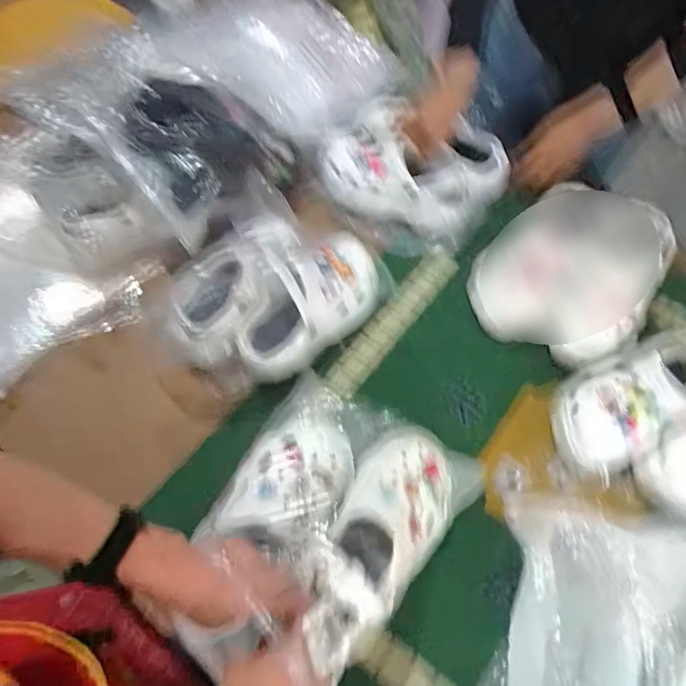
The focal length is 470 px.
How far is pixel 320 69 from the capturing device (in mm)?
905

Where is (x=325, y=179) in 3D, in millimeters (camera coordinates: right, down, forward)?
(-29, -279, 805)

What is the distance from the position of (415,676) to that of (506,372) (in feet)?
1.384

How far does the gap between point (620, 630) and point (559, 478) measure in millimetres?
220

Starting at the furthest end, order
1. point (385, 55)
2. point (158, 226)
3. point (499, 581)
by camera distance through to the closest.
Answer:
point (385, 55) > point (158, 226) > point (499, 581)

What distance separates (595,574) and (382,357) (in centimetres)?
37.8

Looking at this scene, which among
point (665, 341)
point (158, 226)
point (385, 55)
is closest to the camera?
point (665, 341)

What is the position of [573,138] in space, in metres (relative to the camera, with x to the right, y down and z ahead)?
(0.386, -0.343, 0.794)

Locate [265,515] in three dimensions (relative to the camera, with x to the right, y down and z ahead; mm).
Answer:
(-85, 191, 522)

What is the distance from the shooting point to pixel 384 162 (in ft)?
2.558

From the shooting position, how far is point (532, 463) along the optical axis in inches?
26.82

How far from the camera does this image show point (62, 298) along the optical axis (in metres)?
0.722

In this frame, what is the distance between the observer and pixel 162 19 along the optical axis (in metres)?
0.993

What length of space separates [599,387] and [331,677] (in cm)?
49.2

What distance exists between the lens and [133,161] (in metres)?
0.693

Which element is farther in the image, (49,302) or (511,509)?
(49,302)

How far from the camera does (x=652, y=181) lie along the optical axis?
1847mm

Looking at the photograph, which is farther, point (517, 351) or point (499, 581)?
point (517, 351)

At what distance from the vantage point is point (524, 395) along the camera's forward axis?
71.9 cm

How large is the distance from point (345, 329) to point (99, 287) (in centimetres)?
39.5

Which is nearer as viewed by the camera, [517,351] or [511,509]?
[511,509]

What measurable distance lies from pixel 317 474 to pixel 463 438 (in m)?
0.236

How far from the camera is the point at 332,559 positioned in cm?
46.7
